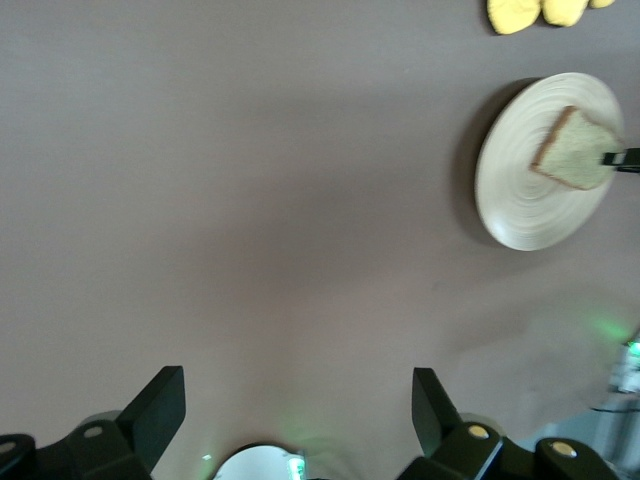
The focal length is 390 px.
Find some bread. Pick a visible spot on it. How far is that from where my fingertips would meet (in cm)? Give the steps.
Where the fingertips would meet: at (298, 390), depth: about 16.4 cm
Bread: at (570, 157), depth: about 65.4 cm
Ahead = object depth - fingertip depth = 65.4 - 16.4 = 49.0 cm
Right of the fingertips: about 43.1 cm
Down from the fingertips: about -21.0 cm
Total distance = sqrt(ahead^2 + right^2 + down^2) = sqrt(49.0^2 + 43.1^2 + (-21.0)^2) = 68.6 cm
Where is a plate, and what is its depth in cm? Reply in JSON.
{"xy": [530, 212], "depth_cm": 70.0}
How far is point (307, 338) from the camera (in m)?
0.67
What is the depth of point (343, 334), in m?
0.69
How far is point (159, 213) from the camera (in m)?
0.52
